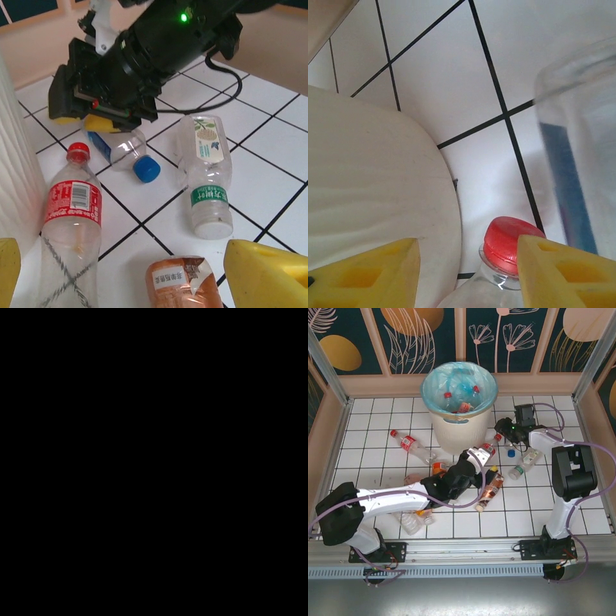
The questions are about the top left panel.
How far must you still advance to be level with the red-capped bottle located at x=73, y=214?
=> 13.5 cm
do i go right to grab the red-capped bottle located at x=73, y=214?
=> no
